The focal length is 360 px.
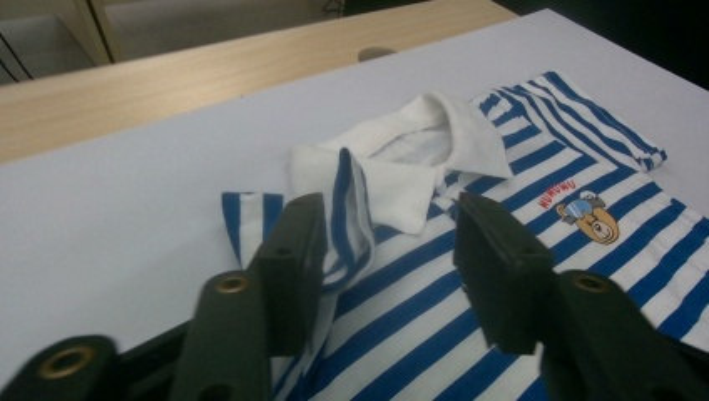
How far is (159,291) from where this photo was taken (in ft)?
0.500

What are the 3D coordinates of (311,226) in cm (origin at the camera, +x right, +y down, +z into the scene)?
(-1.0, 0.6, 8.2)

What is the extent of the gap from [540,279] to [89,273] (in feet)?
0.562

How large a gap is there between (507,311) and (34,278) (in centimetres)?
18.0

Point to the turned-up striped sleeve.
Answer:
[346, 201]

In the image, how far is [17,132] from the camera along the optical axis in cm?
22.1

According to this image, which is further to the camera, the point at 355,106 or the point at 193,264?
the point at 355,106

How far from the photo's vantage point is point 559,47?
1.143ft

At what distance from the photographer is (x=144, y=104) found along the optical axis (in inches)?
9.94

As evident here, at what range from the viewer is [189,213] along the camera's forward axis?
7.01 inches

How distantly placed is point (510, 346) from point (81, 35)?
58.20 inches

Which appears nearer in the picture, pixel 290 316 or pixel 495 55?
pixel 290 316

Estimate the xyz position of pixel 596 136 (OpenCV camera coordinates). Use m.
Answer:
(0.178, -0.047, 0.266)

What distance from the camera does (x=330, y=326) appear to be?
0.150 metres

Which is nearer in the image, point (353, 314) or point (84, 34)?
point (353, 314)

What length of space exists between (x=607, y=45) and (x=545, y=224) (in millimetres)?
281

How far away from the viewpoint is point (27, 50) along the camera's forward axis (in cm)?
120.4

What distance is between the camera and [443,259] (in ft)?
0.588
